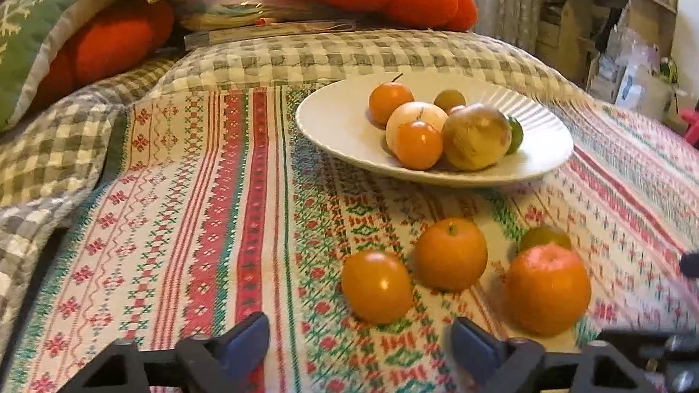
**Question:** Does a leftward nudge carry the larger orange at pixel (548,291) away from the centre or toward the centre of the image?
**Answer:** toward the centre

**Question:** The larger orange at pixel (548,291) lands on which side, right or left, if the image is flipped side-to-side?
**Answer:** left

